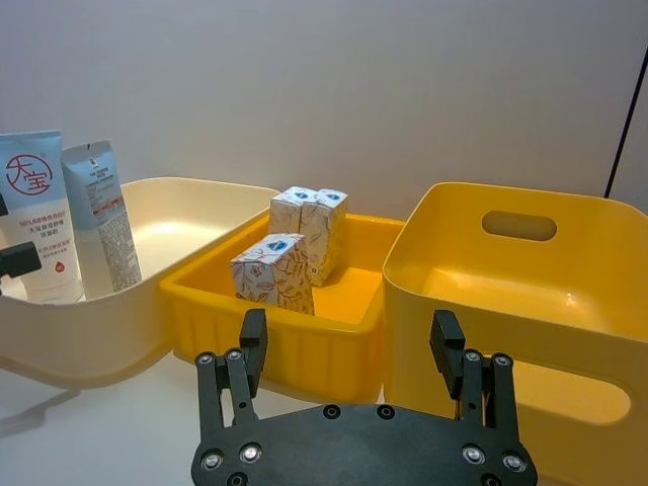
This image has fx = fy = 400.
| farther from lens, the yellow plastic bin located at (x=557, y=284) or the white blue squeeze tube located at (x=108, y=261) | yellow plastic bin |
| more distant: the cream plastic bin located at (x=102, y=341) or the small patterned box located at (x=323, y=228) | small patterned box |
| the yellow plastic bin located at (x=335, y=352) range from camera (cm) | 28.1 |
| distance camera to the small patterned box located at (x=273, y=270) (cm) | 28.8 |
